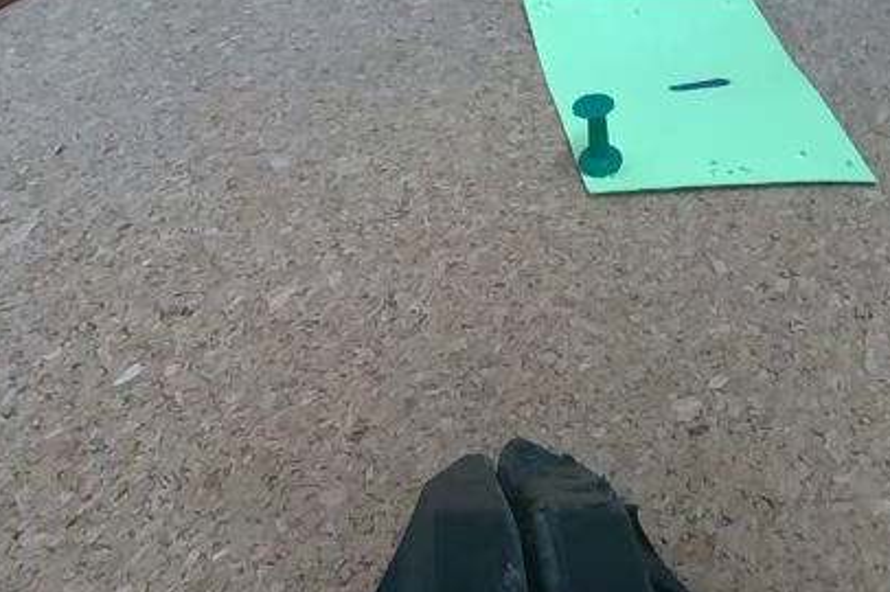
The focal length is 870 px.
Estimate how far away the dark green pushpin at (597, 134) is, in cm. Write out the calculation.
Real span ≈ 1.4 cm
Edges: (593, 94), (602, 177)
Span in the image = √((602 - 593)² + (177 - 94)²) = 83 px
Depth = focal length · real span / span in the image = 870 · 1.4 / 83 = 14.7 cm
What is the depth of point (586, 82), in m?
0.171
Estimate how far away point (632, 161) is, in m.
0.153
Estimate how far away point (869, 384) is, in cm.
11.9
